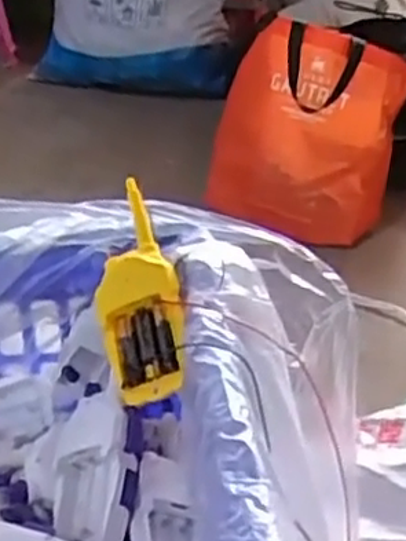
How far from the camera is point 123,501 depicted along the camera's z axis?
0.561m

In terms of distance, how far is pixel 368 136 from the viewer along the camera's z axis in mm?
1333

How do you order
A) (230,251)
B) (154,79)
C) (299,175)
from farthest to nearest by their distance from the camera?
(154,79)
(299,175)
(230,251)

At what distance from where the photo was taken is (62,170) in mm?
1946

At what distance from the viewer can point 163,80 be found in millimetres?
1820

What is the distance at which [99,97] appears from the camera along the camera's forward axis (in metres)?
1.916

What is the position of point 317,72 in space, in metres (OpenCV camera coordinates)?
(0.181, -0.313, 1.294)

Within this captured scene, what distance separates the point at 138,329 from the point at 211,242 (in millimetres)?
81

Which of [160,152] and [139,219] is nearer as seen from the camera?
[139,219]

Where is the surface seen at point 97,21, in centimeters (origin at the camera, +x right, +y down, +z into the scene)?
(-22.5, -52.6, 173.3)

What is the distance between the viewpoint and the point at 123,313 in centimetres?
60.7

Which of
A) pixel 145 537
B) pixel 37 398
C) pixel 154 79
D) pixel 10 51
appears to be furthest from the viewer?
pixel 10 51

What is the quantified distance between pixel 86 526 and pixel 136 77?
1.379 metres

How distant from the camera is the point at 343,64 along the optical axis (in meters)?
1.275

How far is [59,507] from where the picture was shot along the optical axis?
0.589m

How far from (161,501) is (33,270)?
7.86 inches

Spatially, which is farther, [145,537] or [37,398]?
[37,398]

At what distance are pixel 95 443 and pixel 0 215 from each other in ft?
0.697

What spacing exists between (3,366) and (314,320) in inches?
10.14

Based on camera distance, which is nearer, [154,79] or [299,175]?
[299,175]

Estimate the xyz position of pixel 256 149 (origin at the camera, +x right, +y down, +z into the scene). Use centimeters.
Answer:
(8.6, -19.4, 132.4)

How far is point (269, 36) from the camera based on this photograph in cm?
131.4

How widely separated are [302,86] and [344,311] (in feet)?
2.266
